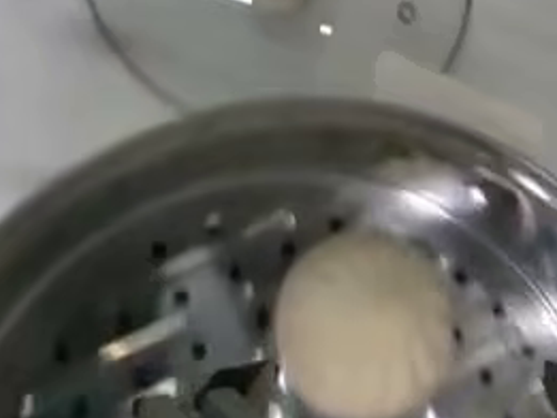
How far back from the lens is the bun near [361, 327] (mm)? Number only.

262

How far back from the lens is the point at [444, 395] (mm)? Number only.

303

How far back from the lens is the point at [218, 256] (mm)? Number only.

305

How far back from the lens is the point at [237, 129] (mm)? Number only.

252

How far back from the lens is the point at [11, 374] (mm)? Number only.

274

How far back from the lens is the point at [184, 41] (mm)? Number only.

486

